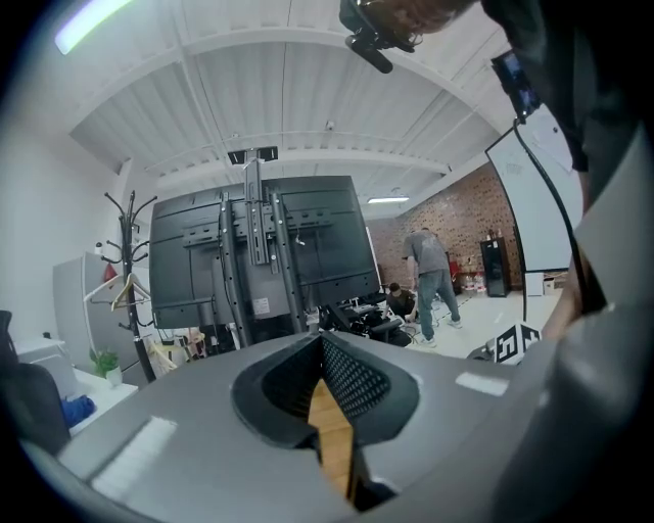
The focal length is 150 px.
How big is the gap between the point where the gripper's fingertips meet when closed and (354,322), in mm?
1414

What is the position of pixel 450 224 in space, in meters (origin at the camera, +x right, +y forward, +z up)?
(2.798, 2.749, 0.767)

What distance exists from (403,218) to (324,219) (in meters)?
4.128

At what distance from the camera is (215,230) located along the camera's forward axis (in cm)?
53.4

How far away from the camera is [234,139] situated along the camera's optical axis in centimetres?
138.9

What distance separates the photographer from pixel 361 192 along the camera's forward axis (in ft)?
10.837

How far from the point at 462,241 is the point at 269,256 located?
12.139ft

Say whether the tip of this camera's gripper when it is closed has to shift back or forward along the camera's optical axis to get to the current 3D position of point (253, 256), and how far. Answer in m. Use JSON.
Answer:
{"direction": "forward", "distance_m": 0.441}

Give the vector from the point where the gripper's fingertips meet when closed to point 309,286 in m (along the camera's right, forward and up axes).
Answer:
(-0.063, 0.532, -0.063)

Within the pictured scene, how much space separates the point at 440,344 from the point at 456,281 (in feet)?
6.892

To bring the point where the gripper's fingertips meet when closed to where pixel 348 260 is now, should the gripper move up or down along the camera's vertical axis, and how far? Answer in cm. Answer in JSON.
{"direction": "up", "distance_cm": 4.5}

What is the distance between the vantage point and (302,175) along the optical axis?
2.390 meters

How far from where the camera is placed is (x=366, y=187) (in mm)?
3109

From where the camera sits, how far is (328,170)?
7.788ft

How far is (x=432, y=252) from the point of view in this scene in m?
1.453

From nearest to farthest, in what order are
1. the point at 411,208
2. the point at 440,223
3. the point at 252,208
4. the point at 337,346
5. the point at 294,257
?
the point at 337,346
the point at 252,208
the point at 294,257
the point at 440,223
the point at 411,208

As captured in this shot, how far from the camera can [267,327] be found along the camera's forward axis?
38.93 inches

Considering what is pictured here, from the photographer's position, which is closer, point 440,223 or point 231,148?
point 231,148

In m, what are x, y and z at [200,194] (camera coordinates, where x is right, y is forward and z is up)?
(-0.607, 0.618, 0.324)

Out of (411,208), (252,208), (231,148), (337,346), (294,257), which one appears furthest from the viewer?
(411,208)

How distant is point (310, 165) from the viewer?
2.184 m

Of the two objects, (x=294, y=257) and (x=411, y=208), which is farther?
(x=411, y=208)

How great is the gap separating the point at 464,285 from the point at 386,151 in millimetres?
3052

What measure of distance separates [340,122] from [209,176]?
5.896ft

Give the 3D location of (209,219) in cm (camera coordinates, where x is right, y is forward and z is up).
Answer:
(-45.9, 53.9, 16.5)

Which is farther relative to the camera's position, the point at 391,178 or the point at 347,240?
the point at 391,178

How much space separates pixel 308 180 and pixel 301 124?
4.406 feet
